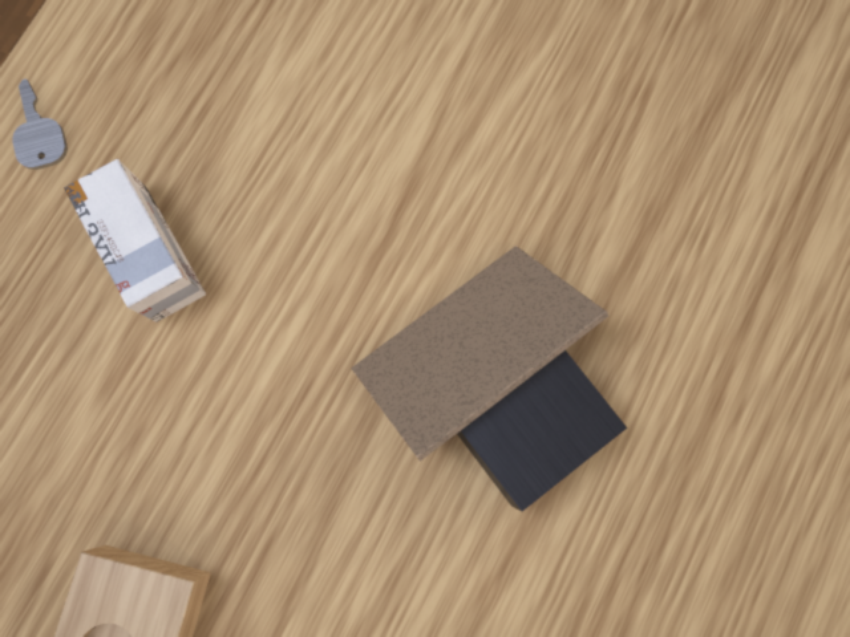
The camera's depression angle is 80°.
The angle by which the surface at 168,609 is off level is 0°.
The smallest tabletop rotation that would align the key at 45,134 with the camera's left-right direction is 73°.
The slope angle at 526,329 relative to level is 41°.
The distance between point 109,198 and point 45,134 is 8.0 centimetres.
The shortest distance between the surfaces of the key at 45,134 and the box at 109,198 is 3.7 centimetres.
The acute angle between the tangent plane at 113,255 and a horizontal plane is 0°.
